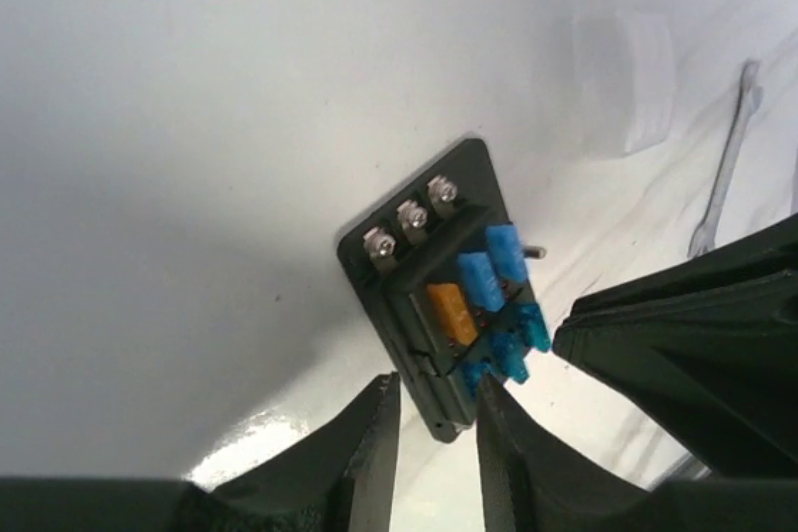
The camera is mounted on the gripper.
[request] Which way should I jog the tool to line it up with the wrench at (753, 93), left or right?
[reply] right
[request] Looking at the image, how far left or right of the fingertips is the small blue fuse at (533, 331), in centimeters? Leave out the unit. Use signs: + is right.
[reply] 3.9
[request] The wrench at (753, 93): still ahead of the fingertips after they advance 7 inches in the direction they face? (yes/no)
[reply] Yes
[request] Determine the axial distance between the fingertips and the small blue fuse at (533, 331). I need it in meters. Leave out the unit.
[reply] 0.034
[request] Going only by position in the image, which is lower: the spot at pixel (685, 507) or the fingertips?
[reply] The spot at pixel (685, 507)
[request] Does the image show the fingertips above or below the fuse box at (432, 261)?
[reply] Below
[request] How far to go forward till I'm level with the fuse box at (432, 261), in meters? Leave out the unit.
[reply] 0.033
